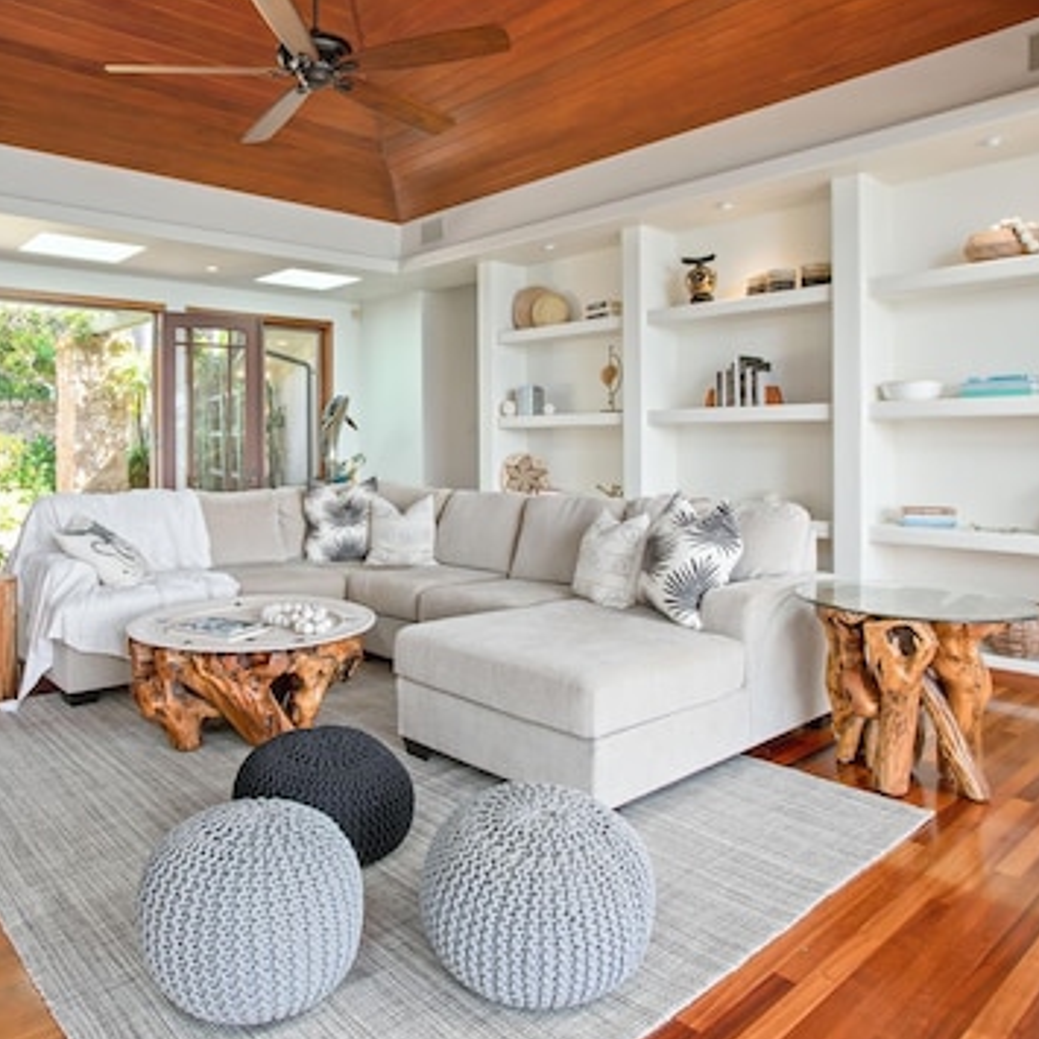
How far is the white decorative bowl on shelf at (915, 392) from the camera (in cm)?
440.4
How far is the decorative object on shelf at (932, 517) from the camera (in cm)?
443.4
